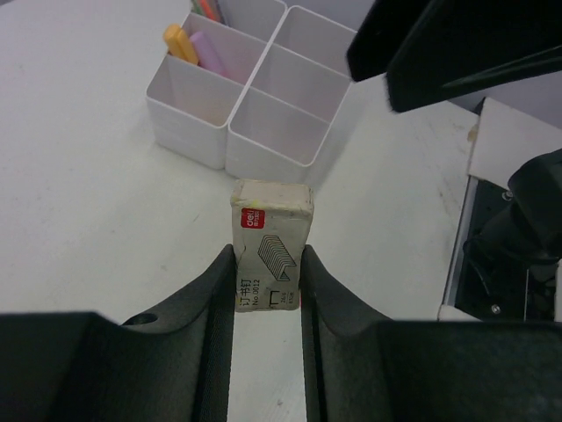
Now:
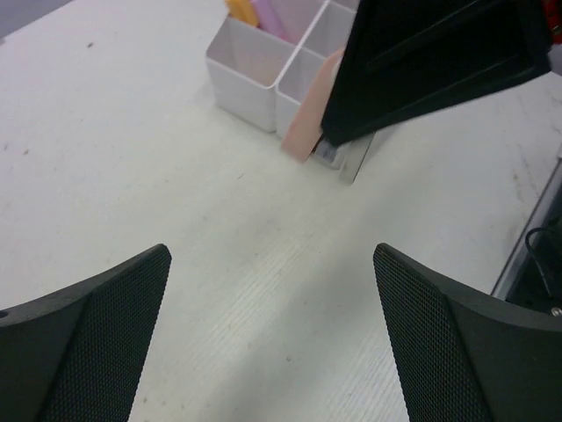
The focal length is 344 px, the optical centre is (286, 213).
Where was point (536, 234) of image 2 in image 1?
[470, 243]
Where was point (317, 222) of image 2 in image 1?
hidden
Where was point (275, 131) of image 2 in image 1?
[224, 168]
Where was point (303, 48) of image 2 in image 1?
[251, 88]
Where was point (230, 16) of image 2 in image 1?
[169, 54]
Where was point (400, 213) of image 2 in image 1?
[355, 237]
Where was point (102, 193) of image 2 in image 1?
[33, 254]
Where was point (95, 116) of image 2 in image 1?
[9, 163]
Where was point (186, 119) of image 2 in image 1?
[124, 160]
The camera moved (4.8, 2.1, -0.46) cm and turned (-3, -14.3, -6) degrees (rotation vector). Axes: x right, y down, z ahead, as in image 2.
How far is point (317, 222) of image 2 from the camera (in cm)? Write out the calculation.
Same point in image 1: hidden, so can't triangulate
Depth ≈ 35.7 cm
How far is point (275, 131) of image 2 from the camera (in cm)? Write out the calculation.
Same point in image 1: (224, 168)
Lens distortion: small
With the camera's turn undone = (224, 168) rotated by (3, 14.3, 6) degrees = (316, 148)
Disparity in x = 316 - 275 = 41 px
Pixels from centre = 316 - 286 = 30 px
Depth = (focal length × move right - pixels from centre × move ahead) / disparity = (344 × 4.8 - 30 × (-0.46)) / 41 = (1651.2 - (-13.8)) / 41 = 1665 / 41 = 40.6 cm
